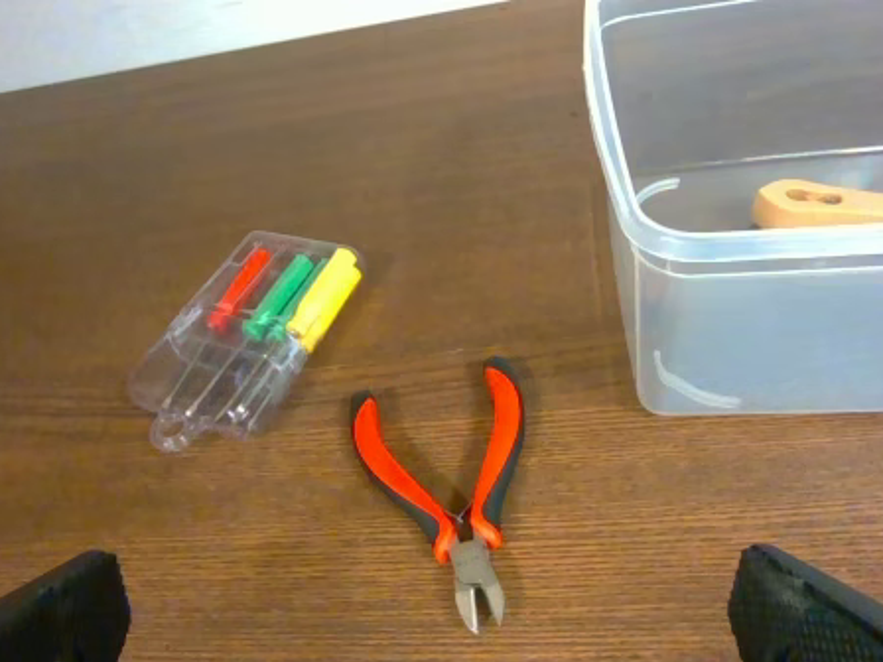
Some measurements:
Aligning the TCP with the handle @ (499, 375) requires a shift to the right.
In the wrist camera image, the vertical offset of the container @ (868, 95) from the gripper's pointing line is 5 cm up.
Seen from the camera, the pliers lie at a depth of 22 cm.
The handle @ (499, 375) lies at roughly 26 cm from the camera.
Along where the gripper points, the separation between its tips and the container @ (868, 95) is 26 cm.
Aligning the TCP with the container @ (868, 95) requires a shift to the right.
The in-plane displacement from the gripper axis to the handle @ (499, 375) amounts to 3 cm right and 5 cm down.
